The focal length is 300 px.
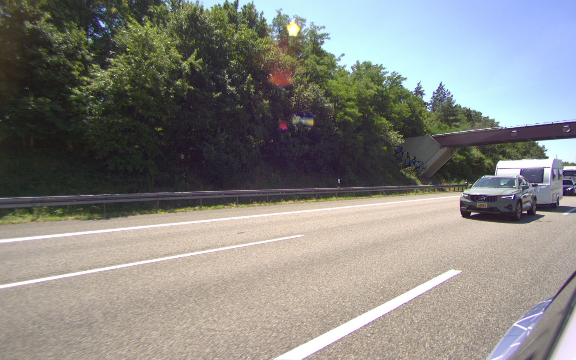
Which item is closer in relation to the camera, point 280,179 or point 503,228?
point 503,228

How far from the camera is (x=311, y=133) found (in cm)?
2585

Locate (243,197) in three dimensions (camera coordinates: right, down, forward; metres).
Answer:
(-2.51, 1.25, 18.22)

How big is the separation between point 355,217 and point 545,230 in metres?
5.33

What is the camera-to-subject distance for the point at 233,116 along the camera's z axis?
19675mm

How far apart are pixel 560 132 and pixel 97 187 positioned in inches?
1517

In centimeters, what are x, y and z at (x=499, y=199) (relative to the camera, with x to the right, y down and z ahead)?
(766, 78, 1057)

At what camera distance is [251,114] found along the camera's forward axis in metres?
21.2

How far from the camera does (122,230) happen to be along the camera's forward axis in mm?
8074

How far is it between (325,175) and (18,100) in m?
20.9

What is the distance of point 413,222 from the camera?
9.75 meters

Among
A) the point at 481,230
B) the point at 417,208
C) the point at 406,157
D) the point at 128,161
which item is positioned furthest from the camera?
the point at 406,157

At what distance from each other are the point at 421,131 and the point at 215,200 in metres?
37.8

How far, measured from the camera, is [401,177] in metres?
35.1

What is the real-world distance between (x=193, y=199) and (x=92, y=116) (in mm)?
6437

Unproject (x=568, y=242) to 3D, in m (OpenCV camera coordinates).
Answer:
(6.49, 1.44, 6.78)

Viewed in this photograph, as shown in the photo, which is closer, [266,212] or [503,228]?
[503,228]

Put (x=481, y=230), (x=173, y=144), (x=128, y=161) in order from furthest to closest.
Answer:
(x=173, y=144)
(x=128, y=161)
(x=481, y=230)

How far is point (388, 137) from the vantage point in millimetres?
32733

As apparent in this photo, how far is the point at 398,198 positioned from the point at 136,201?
15725mm

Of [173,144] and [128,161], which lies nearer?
[128,161]

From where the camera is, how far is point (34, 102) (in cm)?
1305

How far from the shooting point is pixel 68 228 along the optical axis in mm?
8448
